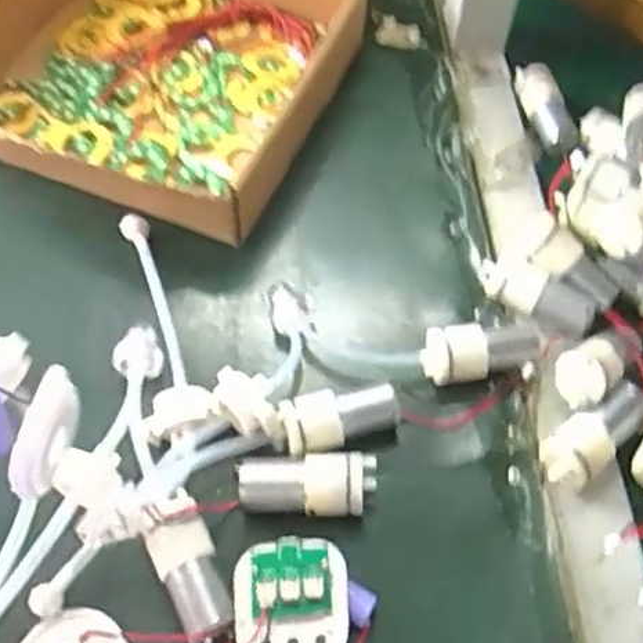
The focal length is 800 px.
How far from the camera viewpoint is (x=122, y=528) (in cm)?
37.1

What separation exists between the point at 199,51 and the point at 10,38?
0.628ft

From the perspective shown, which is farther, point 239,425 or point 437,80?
point 437,80

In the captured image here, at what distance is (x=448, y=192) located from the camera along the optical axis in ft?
1.648

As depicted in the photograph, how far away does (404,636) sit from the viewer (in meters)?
0.375

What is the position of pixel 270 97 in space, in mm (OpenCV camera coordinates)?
(-34, -152, 538)

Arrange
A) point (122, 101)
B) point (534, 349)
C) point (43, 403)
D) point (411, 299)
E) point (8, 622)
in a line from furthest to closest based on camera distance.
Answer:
point (122, 101), point (411, 299), point (534, 349), point (8, 622), point (43, 403)

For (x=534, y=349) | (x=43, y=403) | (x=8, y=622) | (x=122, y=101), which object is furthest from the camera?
(x=122, y=101)

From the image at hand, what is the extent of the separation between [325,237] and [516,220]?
0.117 meters

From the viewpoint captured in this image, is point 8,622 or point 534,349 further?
point 534,349

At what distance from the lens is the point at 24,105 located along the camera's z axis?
0.528 meters

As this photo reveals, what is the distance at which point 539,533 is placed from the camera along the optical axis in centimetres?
39.7

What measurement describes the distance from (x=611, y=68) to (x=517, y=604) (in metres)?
0.425

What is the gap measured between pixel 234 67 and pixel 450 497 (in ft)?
1.051

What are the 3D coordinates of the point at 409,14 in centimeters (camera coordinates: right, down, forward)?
(6.7, -23.0, 58.5)

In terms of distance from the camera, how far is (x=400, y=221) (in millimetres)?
500

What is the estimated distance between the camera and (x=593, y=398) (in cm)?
40.4

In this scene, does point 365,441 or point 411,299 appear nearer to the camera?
point 365,441

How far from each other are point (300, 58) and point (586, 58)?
23.6cm

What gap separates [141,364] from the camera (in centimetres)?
43.1

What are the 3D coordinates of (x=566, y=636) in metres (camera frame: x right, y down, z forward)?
(0.112, 0.143, 0.370)

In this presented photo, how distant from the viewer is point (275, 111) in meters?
0.537
